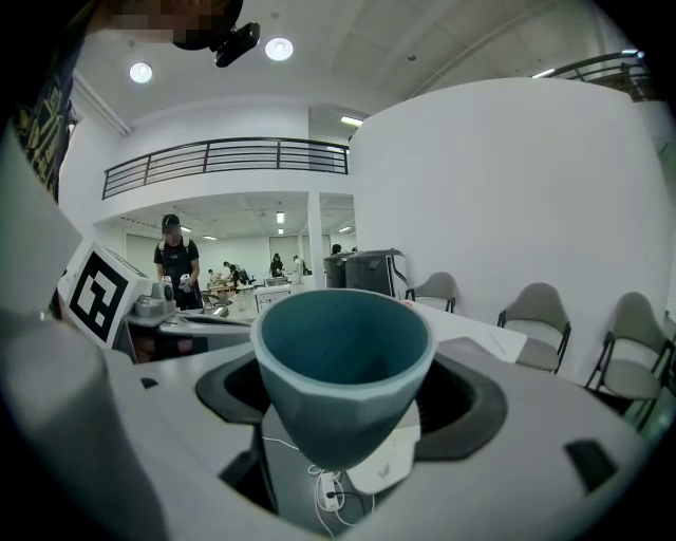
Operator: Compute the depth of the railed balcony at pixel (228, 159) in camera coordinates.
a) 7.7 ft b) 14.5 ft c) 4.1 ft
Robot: a)
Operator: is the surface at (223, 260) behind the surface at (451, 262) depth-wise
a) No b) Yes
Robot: b)
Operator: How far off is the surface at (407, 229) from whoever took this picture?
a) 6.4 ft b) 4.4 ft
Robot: a)
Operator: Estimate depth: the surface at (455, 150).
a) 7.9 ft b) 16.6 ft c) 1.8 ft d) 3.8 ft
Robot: d)
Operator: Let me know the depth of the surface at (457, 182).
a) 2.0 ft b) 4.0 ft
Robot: b)
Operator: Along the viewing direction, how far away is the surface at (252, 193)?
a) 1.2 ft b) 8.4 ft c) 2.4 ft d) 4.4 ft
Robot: b)
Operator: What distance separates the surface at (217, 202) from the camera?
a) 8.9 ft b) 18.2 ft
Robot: a)
